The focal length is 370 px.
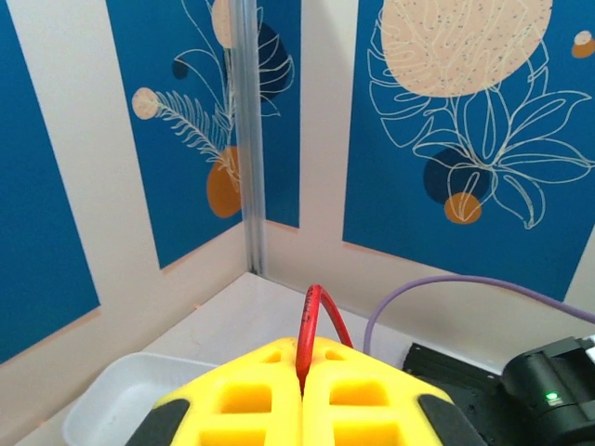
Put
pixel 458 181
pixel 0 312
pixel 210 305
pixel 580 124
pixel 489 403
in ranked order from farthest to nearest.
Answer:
pixel 210 305 → pixel 458 181 → pixel 580 124 → pixel 0 312 → pixel 489 403

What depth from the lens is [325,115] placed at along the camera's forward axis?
0.723m

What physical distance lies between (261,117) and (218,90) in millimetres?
114

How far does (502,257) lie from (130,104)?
2.228 ft

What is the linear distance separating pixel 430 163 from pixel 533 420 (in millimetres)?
472

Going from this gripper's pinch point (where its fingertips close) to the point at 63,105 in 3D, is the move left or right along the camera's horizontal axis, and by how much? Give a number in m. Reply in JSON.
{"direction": "left", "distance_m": 0.319}

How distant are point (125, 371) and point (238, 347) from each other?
19.8 centimetres

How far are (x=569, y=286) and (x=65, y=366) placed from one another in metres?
0.837

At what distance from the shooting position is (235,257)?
2.973ft

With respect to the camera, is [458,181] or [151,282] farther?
[151,282]

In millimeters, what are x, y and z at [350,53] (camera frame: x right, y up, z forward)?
(95, 303, 651)

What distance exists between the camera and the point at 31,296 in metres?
0.513

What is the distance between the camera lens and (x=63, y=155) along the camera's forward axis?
1.660ft

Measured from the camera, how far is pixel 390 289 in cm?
79.3

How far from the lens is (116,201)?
0.594 m

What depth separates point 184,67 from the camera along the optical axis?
2.114 ft

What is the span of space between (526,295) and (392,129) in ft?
1.252

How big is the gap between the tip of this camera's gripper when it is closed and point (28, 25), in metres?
0.547

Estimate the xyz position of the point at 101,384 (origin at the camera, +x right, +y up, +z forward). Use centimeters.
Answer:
(-30.2, -24.9, 55.7)

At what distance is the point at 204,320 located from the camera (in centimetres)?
76.5

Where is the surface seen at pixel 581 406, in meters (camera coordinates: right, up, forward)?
(0.187, -0.121, 0.239)

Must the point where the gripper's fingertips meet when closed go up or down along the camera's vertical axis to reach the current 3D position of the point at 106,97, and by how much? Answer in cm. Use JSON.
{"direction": "up", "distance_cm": 22.1}

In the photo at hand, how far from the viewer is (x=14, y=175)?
461mm

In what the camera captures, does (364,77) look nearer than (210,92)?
Yes

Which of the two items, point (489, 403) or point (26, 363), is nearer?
point (489, 403)

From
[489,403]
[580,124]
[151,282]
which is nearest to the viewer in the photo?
[489,403]

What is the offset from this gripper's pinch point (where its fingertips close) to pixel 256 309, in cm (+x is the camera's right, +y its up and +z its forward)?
(-9.3, -15.5, 70.2)
